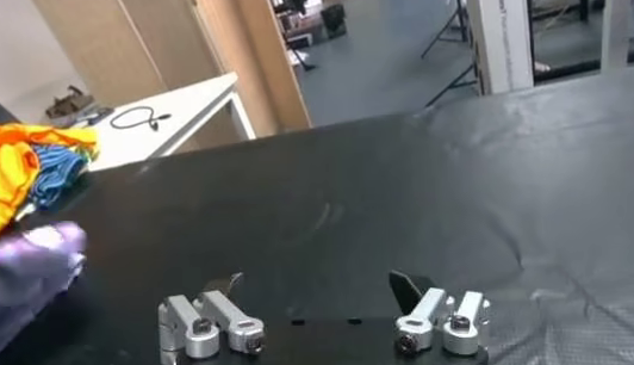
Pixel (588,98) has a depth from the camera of 1.5 ft.
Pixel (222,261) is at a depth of 1.4 ft.
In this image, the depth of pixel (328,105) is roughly 10.1 ft.
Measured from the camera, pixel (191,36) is 6.6 ft away.
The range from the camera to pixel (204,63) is 6.8 ft.
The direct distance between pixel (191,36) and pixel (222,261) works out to 6.1 ft.
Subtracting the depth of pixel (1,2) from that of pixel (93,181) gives -7.8 ft.
